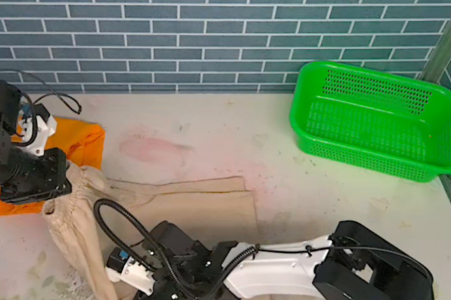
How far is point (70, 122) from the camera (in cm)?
116.8
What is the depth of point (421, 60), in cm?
120.5
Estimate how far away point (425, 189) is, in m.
1.07
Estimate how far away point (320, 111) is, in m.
1.21
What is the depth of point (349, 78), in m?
1.20
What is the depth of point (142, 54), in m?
1.20
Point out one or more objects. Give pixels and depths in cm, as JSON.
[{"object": "green plastic basket", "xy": [393, 125], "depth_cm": 118.0}]
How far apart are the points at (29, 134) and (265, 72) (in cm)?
72.1
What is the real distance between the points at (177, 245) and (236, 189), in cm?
34.4
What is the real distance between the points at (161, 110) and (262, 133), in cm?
26.1
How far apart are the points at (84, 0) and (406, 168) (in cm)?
79.8
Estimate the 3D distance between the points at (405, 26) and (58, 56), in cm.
84.2
